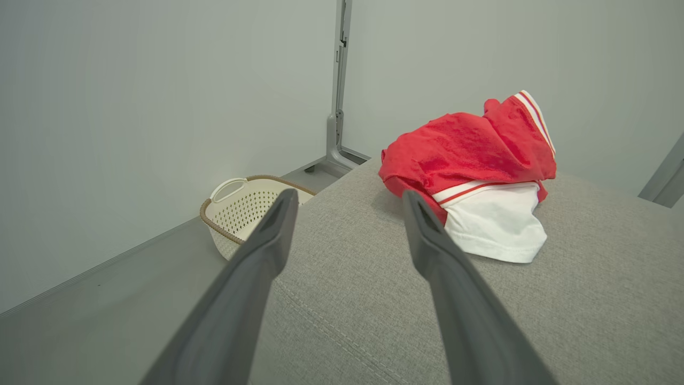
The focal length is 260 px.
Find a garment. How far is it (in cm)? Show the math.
Location: (476, 161)
Edge pixels: (450, 114), (502, 260)
Size in pixels = √((502 − 450)² + (260 − 114)²) = 155 px
Actual size ≈ 17.4 cm
Distance from the camera = focal length × actual size ÷ size in pixels = 260 × 17.4 ÷ 155 = 29.2 cm
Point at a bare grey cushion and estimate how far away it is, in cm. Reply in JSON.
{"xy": [592, 300], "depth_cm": 22.8}
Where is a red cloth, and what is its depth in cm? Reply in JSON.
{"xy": [492, 147], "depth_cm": 29.1}
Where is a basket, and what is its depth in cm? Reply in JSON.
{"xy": [231, 214], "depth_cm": 70.4}
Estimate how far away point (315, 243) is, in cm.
28.8
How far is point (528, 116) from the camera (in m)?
0.311
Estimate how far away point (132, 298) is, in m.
0.505
